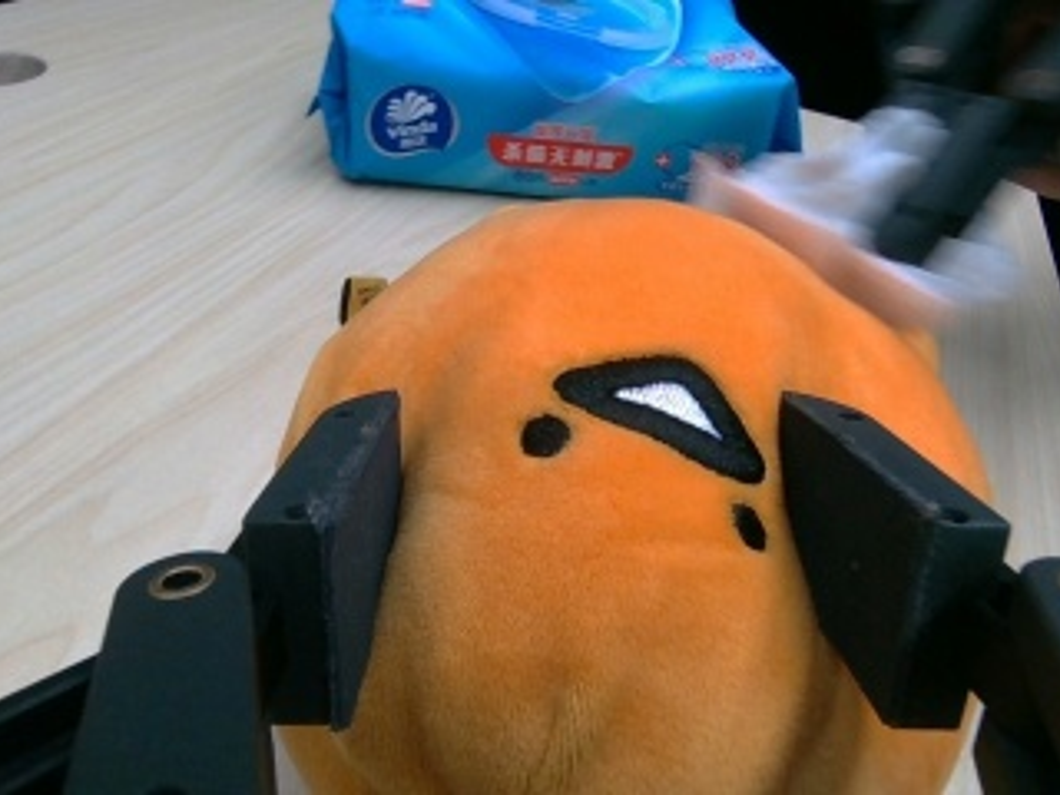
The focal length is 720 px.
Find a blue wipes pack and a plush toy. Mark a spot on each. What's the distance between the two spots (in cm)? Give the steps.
Blue wipes pack: pixel (531, 97), depth: about 28.0 cm
Plush toy: pixel (604, 657), depth: about 7.5 cm
Gap across the image: about 14.4 cm
Depth gap = 28.0 - 7.5 = 20.5 cm
Distance = sqrt(gap across the image^2 + depth gap^2) = sqrt(14.4^2 + 20.5^2) = 25.1 cm
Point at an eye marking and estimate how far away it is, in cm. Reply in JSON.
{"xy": [657, 395], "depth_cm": 8.8}
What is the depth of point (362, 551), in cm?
7.4
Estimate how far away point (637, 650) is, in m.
0.07
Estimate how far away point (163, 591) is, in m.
0.06
